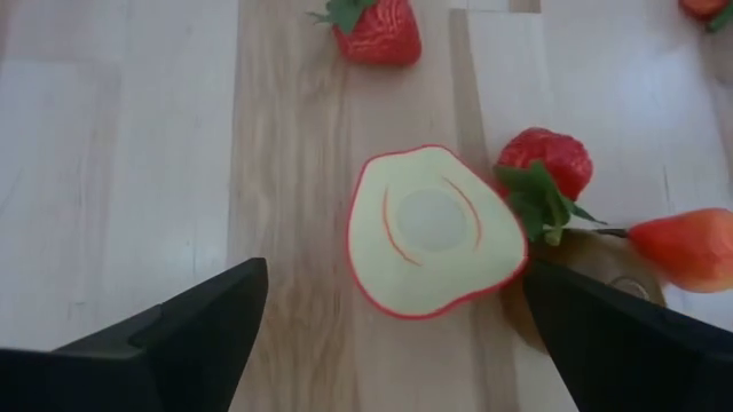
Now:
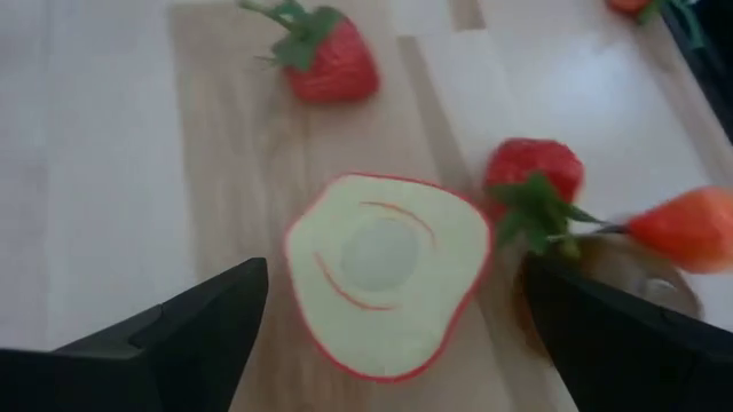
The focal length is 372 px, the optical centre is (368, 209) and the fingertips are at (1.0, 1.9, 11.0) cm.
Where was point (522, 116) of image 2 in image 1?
[554, 106]
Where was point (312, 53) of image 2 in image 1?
[359, 15]
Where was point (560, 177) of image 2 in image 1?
[566, 172]
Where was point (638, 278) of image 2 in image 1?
[613, 276]
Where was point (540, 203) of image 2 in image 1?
[542, 192]
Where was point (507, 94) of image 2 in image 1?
[544, 83]
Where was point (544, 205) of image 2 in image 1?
[546, 195]
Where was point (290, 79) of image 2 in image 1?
[337, 37]
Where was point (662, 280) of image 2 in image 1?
[635, 283]
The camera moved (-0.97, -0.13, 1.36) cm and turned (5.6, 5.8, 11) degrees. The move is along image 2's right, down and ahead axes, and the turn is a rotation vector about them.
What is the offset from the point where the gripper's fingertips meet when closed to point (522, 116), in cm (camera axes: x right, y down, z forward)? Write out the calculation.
Same point in image 1: (554, 106)
Lens distortion: small
Corrected for the turn = (554, 106) rotated by (-5.6, -5.8, -11) degrees = (487, 120)
Disparity in x = 487 - 522 = -35 px
Pixels from centre = 487 - 368 = 119 px
Depth = (focal length · move right - pixels from centre · move ahead) / disparity = (372 · (-0.97) - 119 · 1.36) / (-35) = (-360.84 - 161.84) / (-35) = -522.68 / (-35) = 14.9 cm
Right of the camera = (x - centre x) · depth / focal length = (522 - 368) · 14.9 / 372 = 6.2 cm
Down from the camera = (y - centre y) · depth / focal length = (116 - 209) · 14.9 / 372 = -3.7 cm
Offset = (right, down, depth) - fingertips = (6.2, -3.7, 14.9) - (1.0, 1.9, 11.0) = (5.2, -5.6, 3.9) cm
Between the fingers? no
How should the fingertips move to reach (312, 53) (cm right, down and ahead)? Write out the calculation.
Same point in image 1: (359, 15)
Lens distortion: small
Corrected for the turn = (359, 15) rotated by (-5.6, -5.8, -11) degrees = (290, 65)
Disparity in x = 290 - 312 = -22 px
Pixels from centre = 290 - 368 = -78 px
Depth = (focal length · move right - pixels from centre · move ahead) / disparity = (372 · (-0.97) - (-78) · 1.36) / (-22) = (-360.84 - (-106.08)) / (-22) = -254.76 / (-22) = 11.6 cm
Right of the camera = (x - centre x) · depth / focal length = (312 - 368) · 11.6 / 372 = -1.7 cm
Down from the camera = (y - centre y) · depth / focal length = (53 - 209) · 11.6 / 372 = -4.9 cm
Offset = (right, down, depth) - fingertips = (-1.7, -4.9, 11.6) - (1.0, 1.9, 11.0) = (-2.7, -6.8, 0.6) cm
Between the fingers? no
